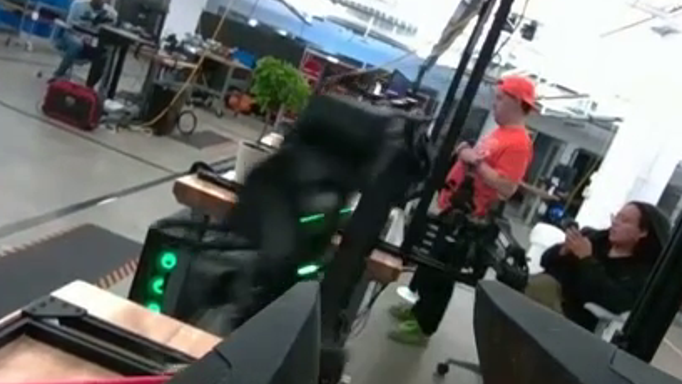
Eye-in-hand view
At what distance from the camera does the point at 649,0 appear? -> about 15.2 ft
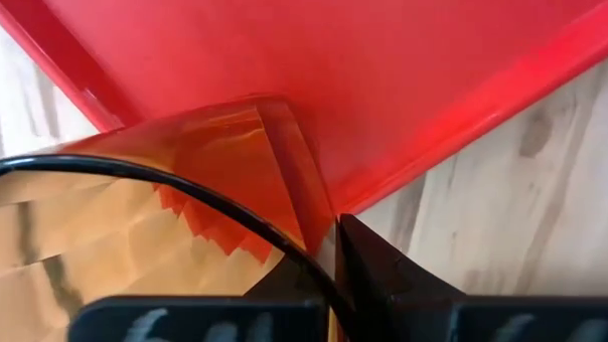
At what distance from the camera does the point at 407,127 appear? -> about 0.7 ft
